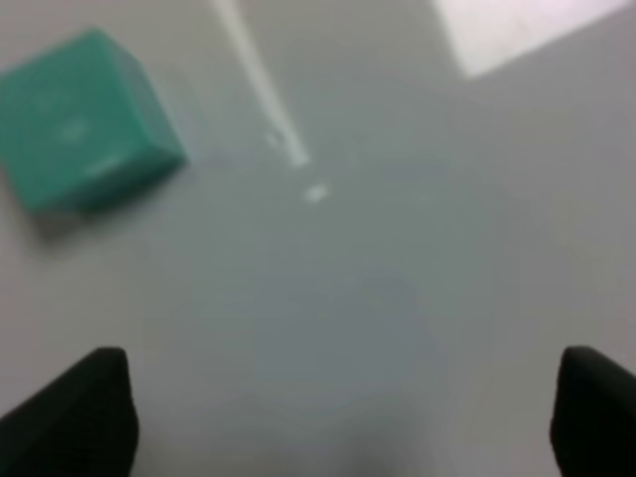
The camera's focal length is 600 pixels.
Which one's nearer, the spot at (494, 128) or the spot at (56, 448)? Reply in plain English. Measured from the camera, the closer of the spot at (494, 128) and the spot at (56, 448) is the spot at (56, 448).
Report the depth value at the spot at (539, 258). In millimetres, please. No need to be exact. Reply in plain English. Looking through the camera, the spot at (539, 258) is about 240 millimetres away.
What's the camera depth reading for the spot at (515, 232)? In millimetres, please. No need to be exact. Reply in plain English. The spot at (515, 232) sits 238 millimetres from the camera.
What distance is the spot at (236, 68) from the camera at? In millimetres, please. No need to be exact. Reply in plain English. The range from the camera to the spot at (236, 68) is 220 millimetres.
Range to the spot at (174, 312)? In millimetres, please. No need to be exact. Reply in plain English. The photo places the spot at (174, 312) at a depth of 223 millimetres.
For the log: distance between the spot at (515, 232) and the spot at (494, 128)? In millimetres, please. No need to be exact. Reply in plain English. Measured point to point, the spot at (515, 232) and the spot at (494, 128) are 41 millimetres apart.
Let me check the distance from the spot at (174, 312) to the spot at (539, 258). In millimetres, please. No need to be exact. Reply in plain English. A string stretched from the spot at (174, 312) to the spot at (539, 258) would measure 142 millimetres.
how far away is the spot at (316, 36) from the camera in this shot
In millimetres, please. No need to be exact. Reply in plain English. The depth at the spot at (316, 36) is 223 millimetres.
